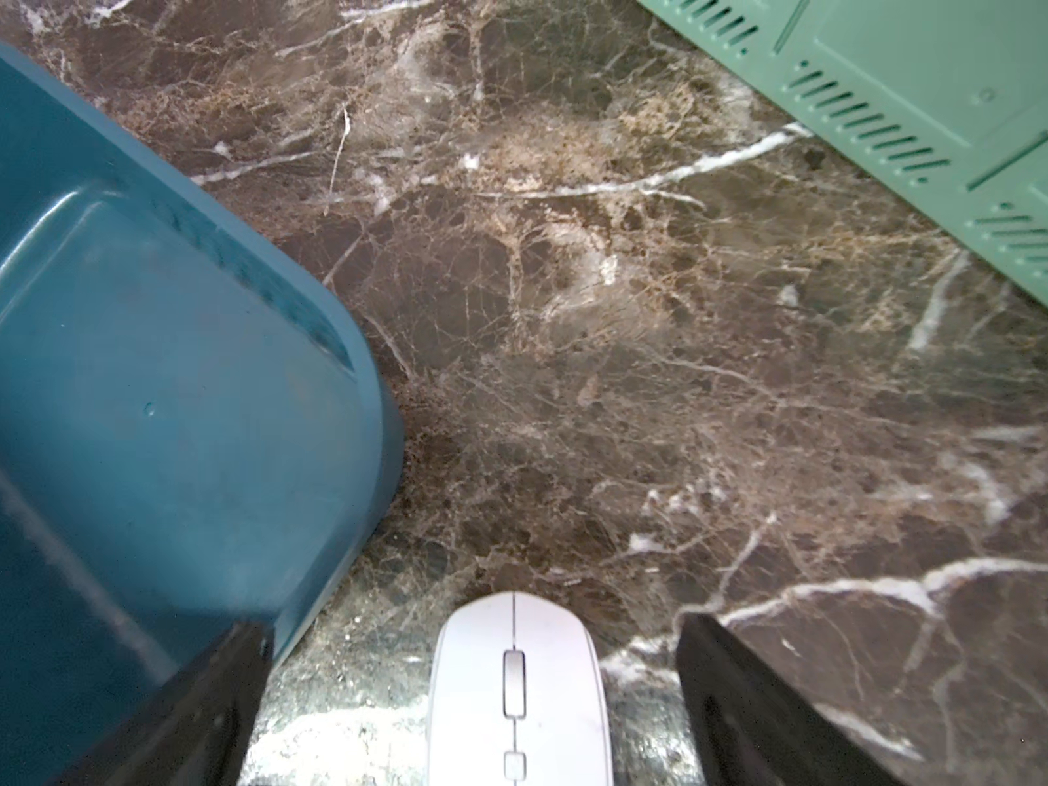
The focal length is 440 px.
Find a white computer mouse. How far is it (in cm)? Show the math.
Position in the image: (517, 705)
Edge pixels: (430, 689), (602, 689)
Apparent size = 602 − 430 = 172 px
Physical size ≈ 5.5 cm
Depth = focal length × physical size / apparent size = 440 × 5.5 / 172 = 14.1 cm
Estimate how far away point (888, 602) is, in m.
0.150
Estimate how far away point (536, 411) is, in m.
0.176
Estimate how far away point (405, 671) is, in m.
0.166
